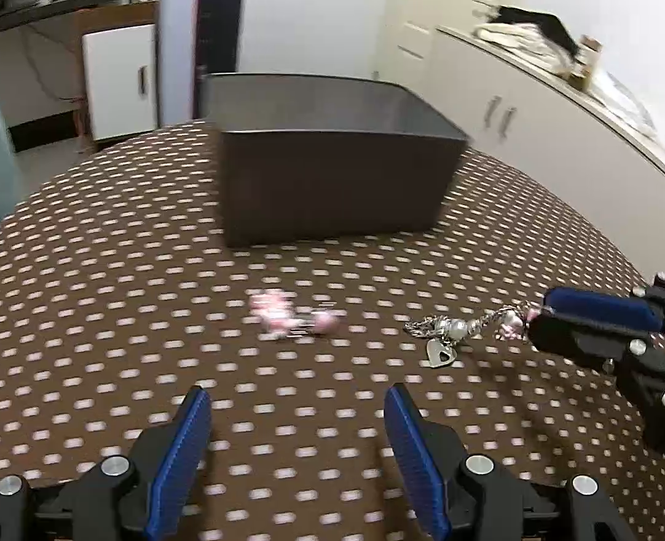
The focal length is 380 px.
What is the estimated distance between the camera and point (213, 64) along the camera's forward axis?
1363 millimetres

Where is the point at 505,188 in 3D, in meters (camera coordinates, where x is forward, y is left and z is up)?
(0.320, -0.160, 0.077)

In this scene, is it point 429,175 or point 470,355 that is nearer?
point 470,355

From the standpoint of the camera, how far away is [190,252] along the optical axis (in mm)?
188

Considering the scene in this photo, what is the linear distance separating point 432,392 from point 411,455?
0.244ft

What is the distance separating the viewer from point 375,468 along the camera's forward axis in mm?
128

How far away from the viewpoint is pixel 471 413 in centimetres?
15.3

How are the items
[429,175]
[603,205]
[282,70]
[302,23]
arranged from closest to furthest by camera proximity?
[429,175] < [603,205] < [302,23] < [282,70]

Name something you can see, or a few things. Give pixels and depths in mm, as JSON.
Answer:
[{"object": "dark box", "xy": [332, 181], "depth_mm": 189}, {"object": "heart tag", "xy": [439, 356], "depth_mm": 172}]

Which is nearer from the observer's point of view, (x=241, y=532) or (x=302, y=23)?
(x=241, y=532)

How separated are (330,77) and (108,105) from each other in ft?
4.493

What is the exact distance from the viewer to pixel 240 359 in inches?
5.90

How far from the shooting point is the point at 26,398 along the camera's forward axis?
0.111 meters

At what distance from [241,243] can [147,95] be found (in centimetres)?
140.9

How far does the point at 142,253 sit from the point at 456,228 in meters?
0.199

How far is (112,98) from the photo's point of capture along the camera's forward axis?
1.171m

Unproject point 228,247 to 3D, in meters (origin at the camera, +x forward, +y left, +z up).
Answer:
(0.196, 0.055, 0.013)

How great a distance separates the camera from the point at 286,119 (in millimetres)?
248
